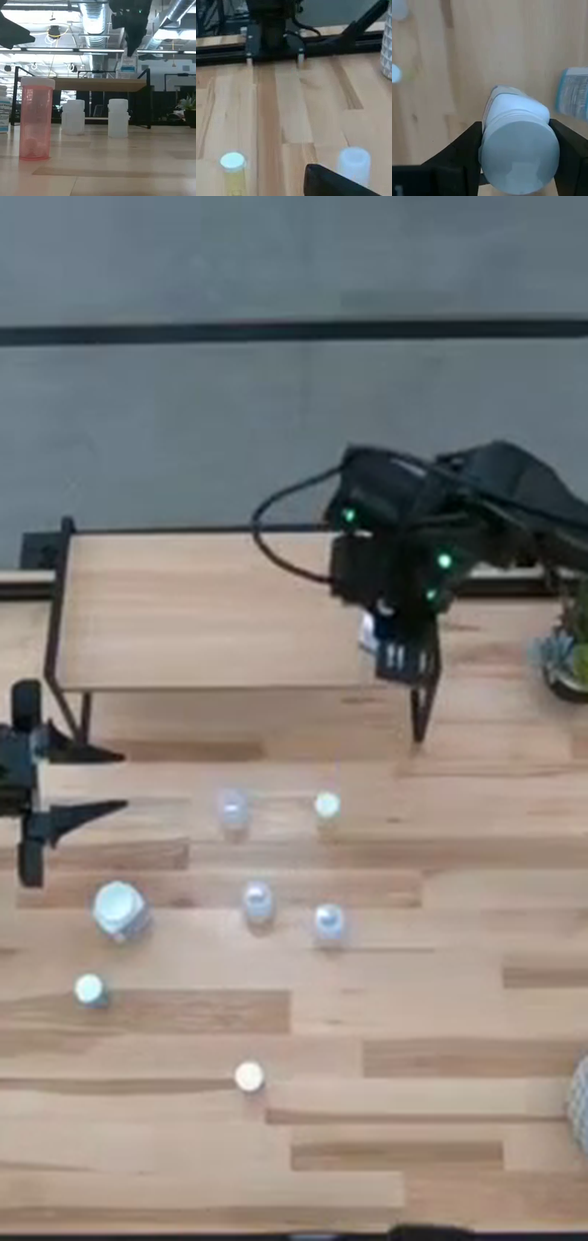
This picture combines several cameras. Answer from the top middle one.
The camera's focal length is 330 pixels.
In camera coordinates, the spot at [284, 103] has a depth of 57.2 cm.
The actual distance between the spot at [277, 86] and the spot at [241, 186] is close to 30.1 cm.
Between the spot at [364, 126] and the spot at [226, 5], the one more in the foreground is the spot at [364, 126].
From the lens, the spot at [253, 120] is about 52.7 cm away.
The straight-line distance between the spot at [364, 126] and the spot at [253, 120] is 16.3 cm.
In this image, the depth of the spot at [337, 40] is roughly 75.1 cm.
